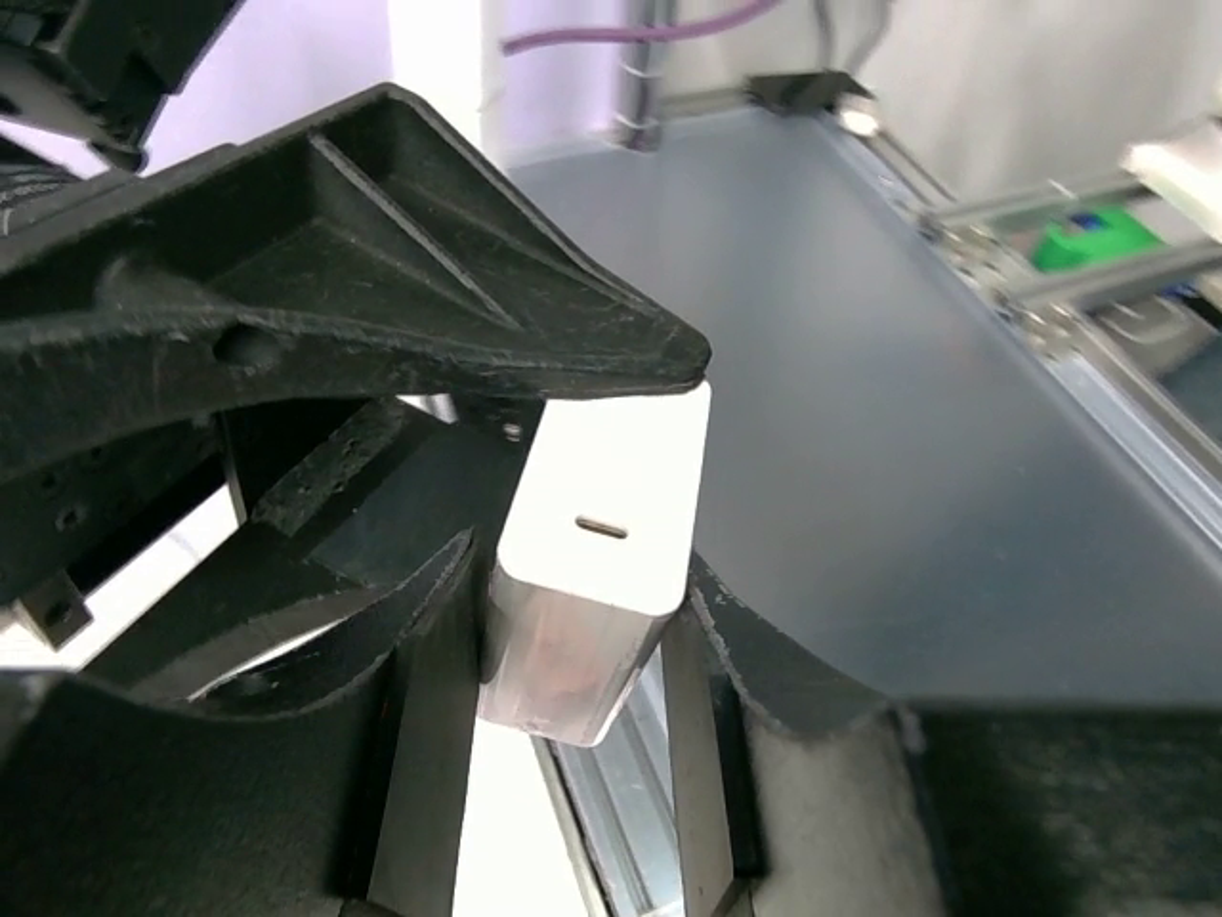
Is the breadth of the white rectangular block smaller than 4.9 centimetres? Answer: Yep.
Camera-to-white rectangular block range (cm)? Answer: 12.1 centimetres.
